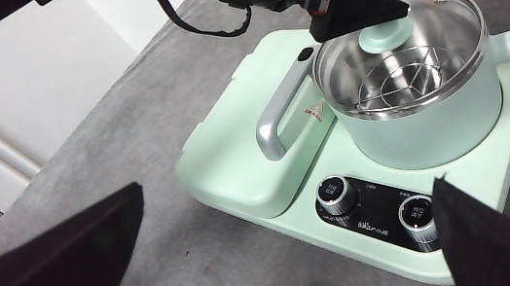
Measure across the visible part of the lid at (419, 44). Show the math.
Physical size ≈ 14.9 cm
Edges: (334, 107), (475, 4)
Apparent size = √((475 - 334)² + (107 - 4)²) = 175 px
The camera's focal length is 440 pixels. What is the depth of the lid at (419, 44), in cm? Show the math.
Depth = focal length × physical size / apparent size = 440 × 14.9 / 175 = 37.5 cm
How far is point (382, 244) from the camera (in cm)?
37.5
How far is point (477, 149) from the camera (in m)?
0.390
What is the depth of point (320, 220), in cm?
42.0
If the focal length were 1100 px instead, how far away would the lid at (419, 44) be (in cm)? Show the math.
Depth = focal length × physical size / apparent size = 1100 × 14.9 / 175 = 93.7 cm
